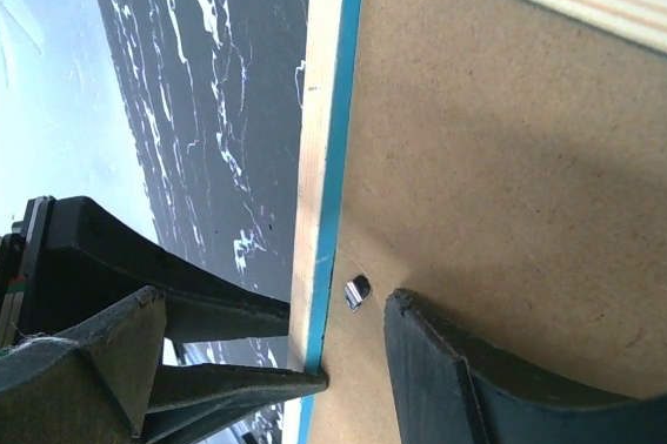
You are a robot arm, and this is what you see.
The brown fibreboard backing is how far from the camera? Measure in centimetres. Close to 9.1 centimeters.
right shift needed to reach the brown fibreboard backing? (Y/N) Y
